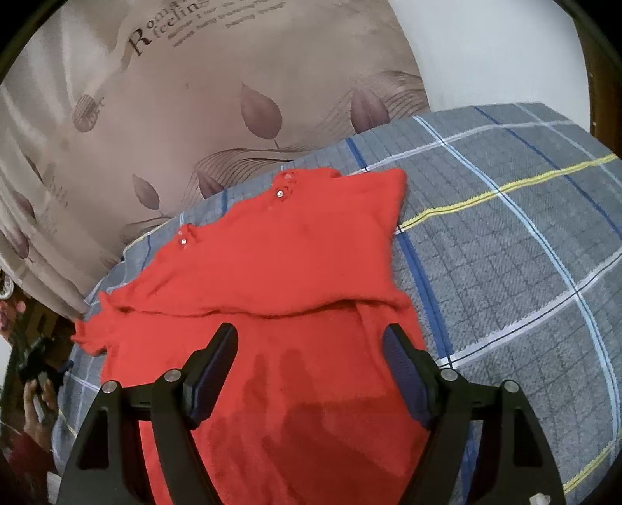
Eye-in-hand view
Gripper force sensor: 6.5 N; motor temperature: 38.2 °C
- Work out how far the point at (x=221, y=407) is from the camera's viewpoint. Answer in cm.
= 13.3
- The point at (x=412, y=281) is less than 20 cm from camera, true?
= yes
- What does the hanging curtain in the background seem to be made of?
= Shiny woven fabric
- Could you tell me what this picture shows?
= A robot gripper's dark fingers reach toward a red garment laid out on a grey-blue plaid cloth, with a leaf-patterned curtain behind it.
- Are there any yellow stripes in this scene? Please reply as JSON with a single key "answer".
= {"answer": "yes"}
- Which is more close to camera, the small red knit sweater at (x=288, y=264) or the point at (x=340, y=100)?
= small red knit sweater at (x=288, y=264)
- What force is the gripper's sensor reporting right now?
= The gripper force sensor reads 6.5 N.
